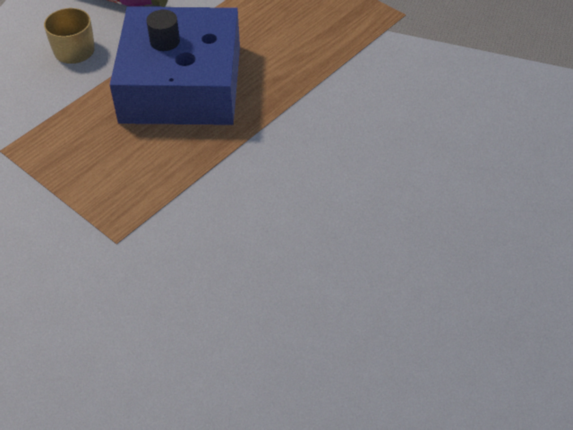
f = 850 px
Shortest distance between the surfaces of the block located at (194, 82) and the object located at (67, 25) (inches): 2.0
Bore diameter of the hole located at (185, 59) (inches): 1.0
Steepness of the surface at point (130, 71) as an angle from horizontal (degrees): 0
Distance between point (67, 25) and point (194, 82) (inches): 10.4
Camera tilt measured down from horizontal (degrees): 51
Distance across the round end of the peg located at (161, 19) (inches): 1.5
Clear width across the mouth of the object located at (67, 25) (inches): 2.4
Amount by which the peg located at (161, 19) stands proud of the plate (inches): 1.4
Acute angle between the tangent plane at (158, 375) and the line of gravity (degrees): 90
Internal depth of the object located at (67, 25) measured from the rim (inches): 1.6
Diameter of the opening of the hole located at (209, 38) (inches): 0.8
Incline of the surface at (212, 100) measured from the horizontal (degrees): 90
